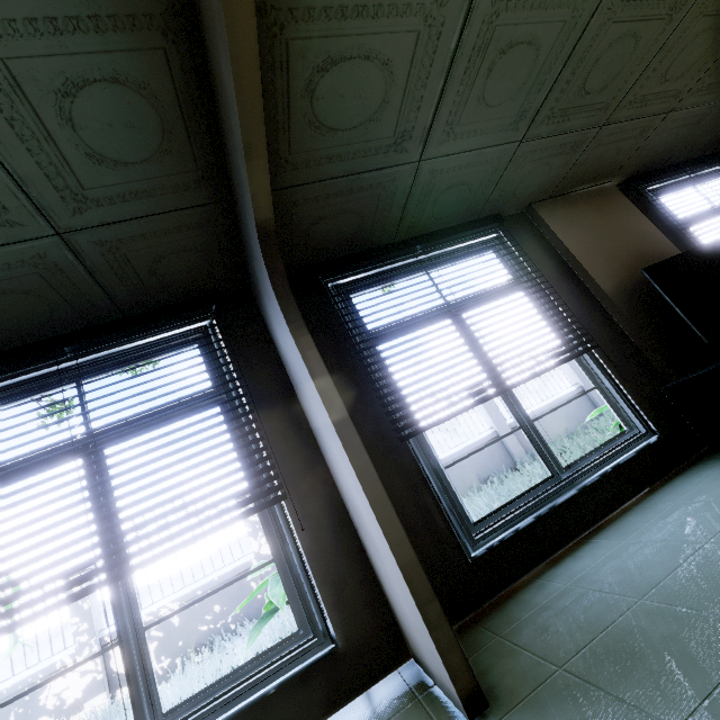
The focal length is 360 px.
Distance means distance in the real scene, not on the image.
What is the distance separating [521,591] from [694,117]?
514 centimetres

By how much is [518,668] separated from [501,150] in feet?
11.1

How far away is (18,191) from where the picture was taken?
5.48 feet

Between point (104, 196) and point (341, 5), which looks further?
point (104, 196)

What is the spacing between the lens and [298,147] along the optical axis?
2.12 metres

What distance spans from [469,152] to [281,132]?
1.56 metres

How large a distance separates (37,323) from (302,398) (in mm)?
1786

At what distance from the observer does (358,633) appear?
83.6 inches

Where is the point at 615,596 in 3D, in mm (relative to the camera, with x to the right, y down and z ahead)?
(1211, 1120, 1703)

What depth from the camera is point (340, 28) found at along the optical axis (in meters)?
1.69

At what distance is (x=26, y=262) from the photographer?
197cm

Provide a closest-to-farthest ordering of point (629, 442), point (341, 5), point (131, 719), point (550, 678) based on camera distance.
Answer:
point (550, 678) < point (341, 5) < point (629, 442) < point (131, 719)

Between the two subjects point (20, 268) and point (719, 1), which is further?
point (719, 1)

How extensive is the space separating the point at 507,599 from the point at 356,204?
9.41ft

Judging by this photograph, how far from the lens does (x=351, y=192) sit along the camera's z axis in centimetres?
261

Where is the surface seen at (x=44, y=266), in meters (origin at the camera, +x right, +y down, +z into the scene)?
(-1.79, -0.53, 2.04)

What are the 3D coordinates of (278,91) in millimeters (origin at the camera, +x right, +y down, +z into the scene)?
(-408, -1343, 1802)

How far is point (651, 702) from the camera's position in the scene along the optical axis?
3.63 feet

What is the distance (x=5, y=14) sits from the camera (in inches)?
47.6

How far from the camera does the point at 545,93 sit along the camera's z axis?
2.63 m

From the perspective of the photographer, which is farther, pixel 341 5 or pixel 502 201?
pixel 502 201

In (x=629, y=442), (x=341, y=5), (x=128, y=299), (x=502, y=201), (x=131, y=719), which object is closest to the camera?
(x=341, y=5)

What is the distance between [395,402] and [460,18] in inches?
90.0
